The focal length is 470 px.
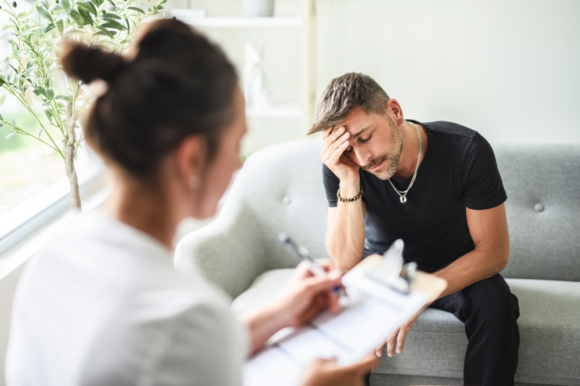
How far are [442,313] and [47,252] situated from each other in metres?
1.26

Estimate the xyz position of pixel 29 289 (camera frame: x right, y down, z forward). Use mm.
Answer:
(-354, 131, 645)

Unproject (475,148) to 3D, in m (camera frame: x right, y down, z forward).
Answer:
(0.58, -0.14, 1.49)

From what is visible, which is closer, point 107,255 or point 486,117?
point 107,255

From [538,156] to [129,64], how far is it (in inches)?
65.5

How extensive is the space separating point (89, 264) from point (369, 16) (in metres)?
1.95

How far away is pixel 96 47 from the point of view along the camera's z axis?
69 centimetres

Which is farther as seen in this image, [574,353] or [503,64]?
[503,64]

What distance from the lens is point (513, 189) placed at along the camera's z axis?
6.07ft

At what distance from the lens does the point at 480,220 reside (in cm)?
148

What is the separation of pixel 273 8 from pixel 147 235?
5.57 ft

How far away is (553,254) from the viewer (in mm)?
1823

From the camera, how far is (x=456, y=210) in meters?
1.56

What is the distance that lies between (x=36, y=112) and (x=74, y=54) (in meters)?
1.65

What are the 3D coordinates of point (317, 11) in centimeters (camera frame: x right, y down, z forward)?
(13, -86, 224)

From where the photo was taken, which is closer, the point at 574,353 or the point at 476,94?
the point at 574,353

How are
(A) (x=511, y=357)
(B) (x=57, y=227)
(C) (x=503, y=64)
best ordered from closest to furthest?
(A) (x=511, y=357), (B) (x=57, y=227), (C) (x=503, y=64)

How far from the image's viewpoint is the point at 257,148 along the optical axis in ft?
8.55

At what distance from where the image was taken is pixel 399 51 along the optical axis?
222 centimetres

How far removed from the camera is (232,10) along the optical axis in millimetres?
2410

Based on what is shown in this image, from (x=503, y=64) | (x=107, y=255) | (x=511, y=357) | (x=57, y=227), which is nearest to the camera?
(x=107, y=255)

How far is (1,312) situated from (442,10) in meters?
2.06

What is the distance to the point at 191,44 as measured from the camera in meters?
0.66
